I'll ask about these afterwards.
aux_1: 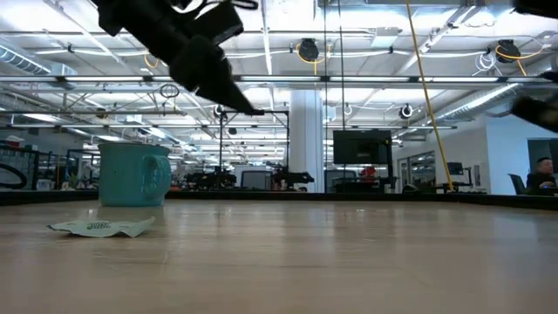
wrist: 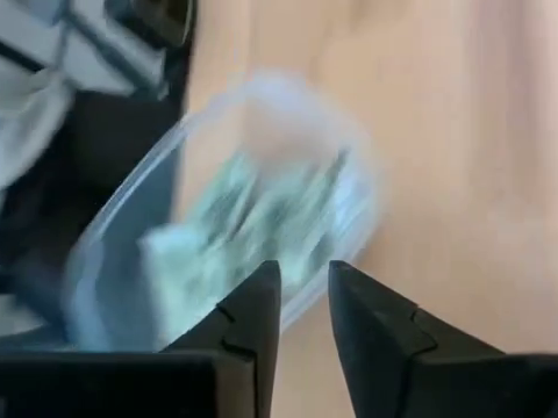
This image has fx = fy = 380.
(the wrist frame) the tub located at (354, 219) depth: 16.2 cm
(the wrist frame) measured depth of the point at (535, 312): 13.2 cm
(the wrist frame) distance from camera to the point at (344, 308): 8.8 cm
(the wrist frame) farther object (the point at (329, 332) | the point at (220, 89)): The point at (220, 89)
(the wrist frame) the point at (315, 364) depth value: 16.4 cm
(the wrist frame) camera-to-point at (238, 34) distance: 22.7 cm
